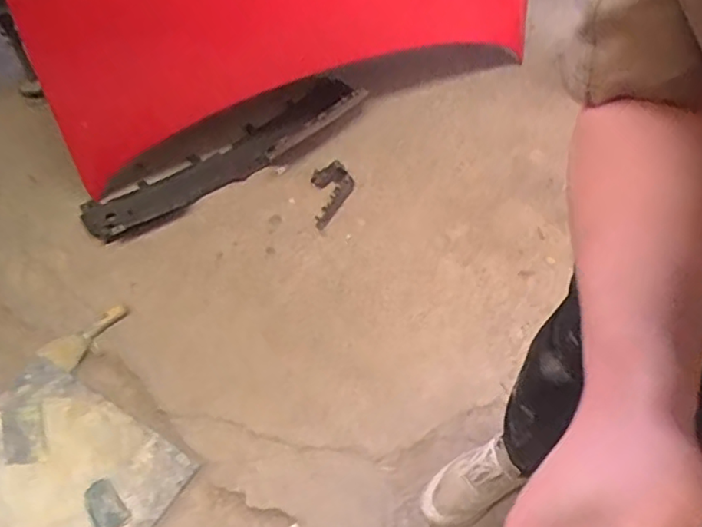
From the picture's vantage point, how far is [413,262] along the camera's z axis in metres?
1.533

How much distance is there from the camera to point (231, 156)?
174.3 centimetres

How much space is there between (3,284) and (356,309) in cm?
80.1

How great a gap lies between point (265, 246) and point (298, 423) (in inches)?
18.23

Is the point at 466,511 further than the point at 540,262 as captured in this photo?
No

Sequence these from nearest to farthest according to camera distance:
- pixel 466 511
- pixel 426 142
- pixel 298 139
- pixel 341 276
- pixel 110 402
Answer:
1. pixel 466 511
2. pixel 110 402
3. pixel 341 276
4. pixel 298 139
5. pixel 426 142

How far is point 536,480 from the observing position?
0.300 m

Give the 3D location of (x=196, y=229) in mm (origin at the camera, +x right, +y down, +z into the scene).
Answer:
(-384, -85, 1514)

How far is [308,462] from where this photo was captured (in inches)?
47.76

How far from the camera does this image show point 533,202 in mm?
1644

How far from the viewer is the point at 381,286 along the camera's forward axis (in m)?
1.469

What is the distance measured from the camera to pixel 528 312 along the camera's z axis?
1.432 metres

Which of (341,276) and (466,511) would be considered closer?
(466,511)

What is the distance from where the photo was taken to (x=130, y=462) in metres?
1.202

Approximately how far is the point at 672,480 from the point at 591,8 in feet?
0.872

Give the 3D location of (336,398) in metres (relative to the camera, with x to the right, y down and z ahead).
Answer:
(-0.031, 0.287, 1.290)

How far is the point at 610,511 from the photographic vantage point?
256 mm

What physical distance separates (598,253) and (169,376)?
1.135m

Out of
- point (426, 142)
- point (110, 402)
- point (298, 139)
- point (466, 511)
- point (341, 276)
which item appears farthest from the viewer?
point (426, 142)

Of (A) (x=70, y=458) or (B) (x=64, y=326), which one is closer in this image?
(A) (x=70, y=458)

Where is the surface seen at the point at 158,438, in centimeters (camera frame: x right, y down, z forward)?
(-39.1, 35.5, 123.7)

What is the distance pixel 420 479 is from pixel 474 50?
1451 millimetres

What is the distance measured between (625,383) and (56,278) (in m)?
1.418
